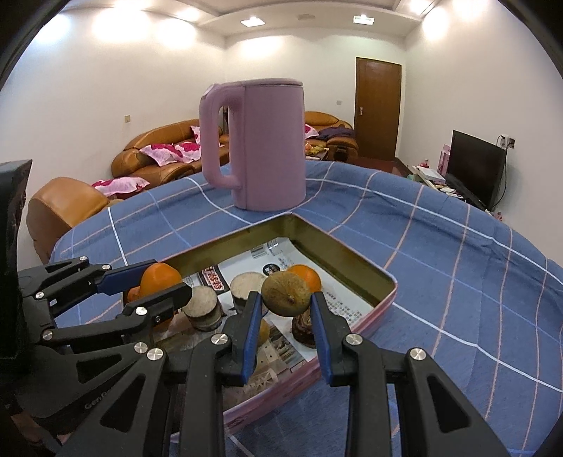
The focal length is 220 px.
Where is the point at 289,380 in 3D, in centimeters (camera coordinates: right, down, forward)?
(0.3, 7.7, 10.1)

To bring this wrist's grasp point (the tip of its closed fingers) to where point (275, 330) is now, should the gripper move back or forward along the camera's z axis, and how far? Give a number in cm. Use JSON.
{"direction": "forward", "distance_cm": 4.4}

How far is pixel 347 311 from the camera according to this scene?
0.606 ft

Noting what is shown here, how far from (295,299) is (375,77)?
4460 millimetres

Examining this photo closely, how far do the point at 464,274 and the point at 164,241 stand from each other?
42.2 cm

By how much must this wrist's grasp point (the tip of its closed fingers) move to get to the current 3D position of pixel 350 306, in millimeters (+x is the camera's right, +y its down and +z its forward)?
(61, 24, 60)

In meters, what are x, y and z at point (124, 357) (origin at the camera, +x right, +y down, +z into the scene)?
(-0.066, 0.047, 0.061)

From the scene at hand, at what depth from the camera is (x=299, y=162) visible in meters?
0.338

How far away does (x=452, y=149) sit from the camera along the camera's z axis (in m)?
1.365

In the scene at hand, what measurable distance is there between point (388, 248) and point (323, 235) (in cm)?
11.3

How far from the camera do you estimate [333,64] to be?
2.915m

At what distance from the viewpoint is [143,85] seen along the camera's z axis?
180.0 cm

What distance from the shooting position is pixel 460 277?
208 millimetres

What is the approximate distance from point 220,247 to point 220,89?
20.8 cm

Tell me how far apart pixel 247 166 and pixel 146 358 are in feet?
0.987

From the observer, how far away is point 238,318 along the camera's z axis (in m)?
0.097

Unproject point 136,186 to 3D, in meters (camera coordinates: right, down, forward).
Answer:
(-0.989, -0.371, 1.168)

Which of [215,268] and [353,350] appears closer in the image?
[353,350]

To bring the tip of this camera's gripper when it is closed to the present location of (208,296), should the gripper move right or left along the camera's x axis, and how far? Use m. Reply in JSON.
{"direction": "left", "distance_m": 0.064}

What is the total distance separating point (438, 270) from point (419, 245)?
4.9 cm

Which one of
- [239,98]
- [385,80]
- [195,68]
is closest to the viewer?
[239,98]

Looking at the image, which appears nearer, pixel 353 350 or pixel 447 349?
pixel 353 350

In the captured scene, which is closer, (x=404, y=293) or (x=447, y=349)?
(x=447, y=349)

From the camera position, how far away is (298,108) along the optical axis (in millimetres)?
286

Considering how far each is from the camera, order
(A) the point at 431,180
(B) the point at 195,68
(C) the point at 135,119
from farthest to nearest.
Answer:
1. (B) the point at 195,68
2. (C) the point at 135,119
3. (A) the point at 431,180

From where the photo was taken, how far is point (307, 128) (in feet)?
10.071

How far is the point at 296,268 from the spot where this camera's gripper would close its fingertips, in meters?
0.067
